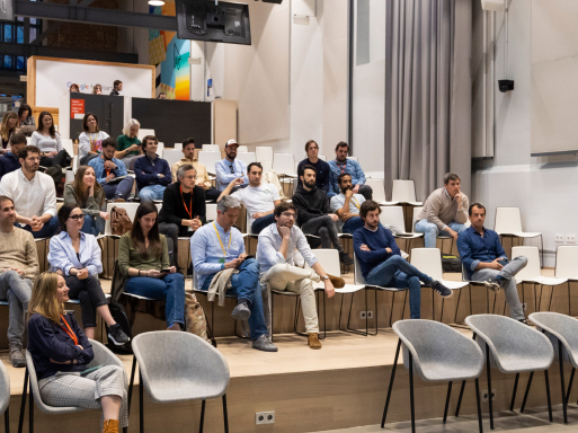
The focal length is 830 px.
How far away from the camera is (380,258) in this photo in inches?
264

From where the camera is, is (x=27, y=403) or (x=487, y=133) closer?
(x=27, y=403)

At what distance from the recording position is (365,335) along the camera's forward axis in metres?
6.70

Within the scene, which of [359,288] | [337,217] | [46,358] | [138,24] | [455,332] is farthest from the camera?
[138,24]

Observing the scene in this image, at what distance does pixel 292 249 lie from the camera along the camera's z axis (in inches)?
255

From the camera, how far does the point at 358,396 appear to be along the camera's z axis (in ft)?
17.4

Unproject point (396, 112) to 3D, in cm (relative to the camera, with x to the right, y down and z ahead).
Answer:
(138, -134, 1054)

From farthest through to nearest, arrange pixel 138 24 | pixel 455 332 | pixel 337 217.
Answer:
1. pixel 138 24
2. pixel 337 217
3. pixel 455 332

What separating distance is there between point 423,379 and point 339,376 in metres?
0.53

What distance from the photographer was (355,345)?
20.4ft

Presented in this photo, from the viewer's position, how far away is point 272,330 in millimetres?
6494

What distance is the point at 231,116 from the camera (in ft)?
51.5

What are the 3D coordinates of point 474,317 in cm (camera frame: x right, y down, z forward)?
(125, 68, 557)

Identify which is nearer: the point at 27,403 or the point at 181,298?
the point at 27,403

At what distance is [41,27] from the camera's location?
72.5 ft

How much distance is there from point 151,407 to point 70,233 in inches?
62.5

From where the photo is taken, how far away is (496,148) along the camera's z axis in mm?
9518

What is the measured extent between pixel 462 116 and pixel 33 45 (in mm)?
13115

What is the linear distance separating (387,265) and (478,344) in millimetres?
1493

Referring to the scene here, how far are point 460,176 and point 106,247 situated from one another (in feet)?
13.8

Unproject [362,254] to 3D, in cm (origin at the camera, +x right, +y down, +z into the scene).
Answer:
(60, 30, 671)

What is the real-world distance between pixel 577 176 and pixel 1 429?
616 centimetres
